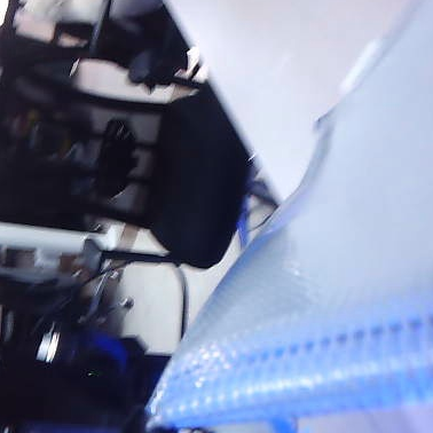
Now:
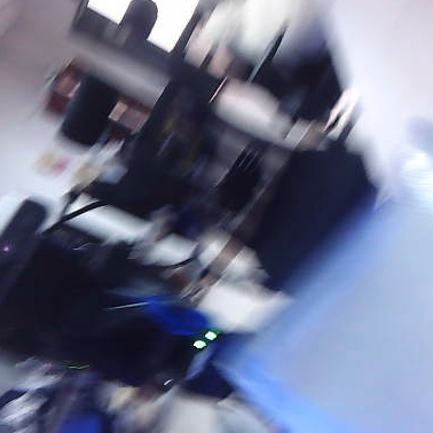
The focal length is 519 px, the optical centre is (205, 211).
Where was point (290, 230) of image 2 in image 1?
[183, 191]
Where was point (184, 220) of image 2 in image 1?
[76, 212]
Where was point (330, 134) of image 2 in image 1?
[195, 78]
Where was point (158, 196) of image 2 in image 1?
[34, 194]
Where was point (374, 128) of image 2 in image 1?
[222, 61]
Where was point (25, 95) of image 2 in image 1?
out of view
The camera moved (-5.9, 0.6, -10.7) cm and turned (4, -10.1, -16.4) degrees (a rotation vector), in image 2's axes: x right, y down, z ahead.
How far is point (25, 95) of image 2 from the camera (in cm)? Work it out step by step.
In image 1: out of view, so can't triangulate
Depth ~ 420.0 cm
